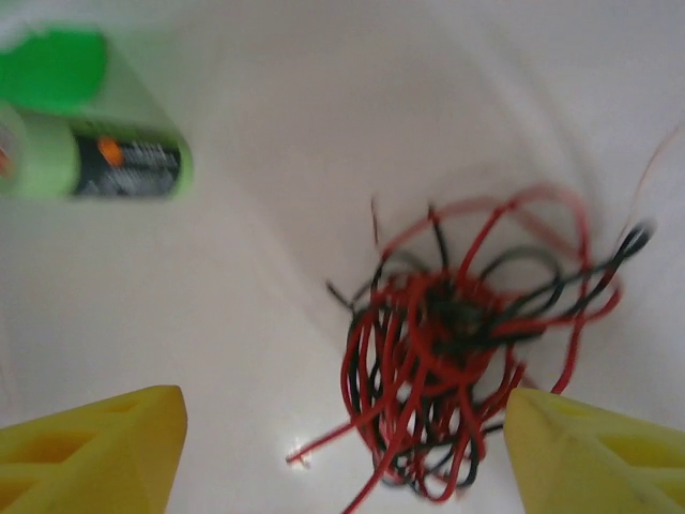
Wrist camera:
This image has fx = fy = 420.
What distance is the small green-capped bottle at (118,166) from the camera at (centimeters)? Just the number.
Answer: 25.2
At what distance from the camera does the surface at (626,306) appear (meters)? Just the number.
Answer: 0.188
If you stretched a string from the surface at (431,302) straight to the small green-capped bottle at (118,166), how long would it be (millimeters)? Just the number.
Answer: 200
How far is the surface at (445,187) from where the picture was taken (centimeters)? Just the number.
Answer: 22.0
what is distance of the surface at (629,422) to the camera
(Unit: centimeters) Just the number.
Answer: 7.4
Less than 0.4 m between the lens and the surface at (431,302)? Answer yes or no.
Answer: Yes.
